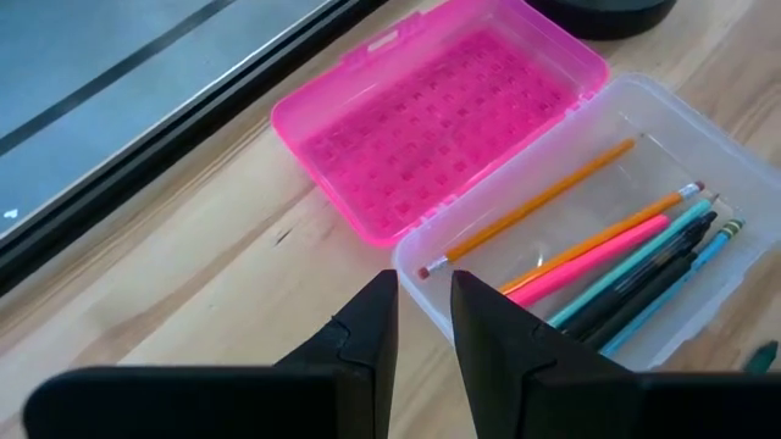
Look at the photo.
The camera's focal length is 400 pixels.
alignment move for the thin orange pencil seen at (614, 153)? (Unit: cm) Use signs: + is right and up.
(14.7, 0.7)
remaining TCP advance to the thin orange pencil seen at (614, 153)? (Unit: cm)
18.4
